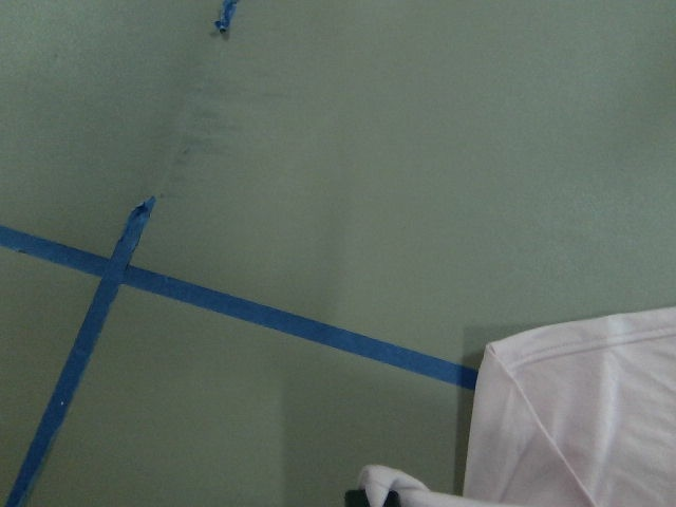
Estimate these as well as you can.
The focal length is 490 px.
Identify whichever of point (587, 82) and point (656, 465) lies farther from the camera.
Point (587, 82).
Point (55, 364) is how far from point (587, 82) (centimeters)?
33.3 cm.
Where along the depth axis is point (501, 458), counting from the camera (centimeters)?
23.4 cm.
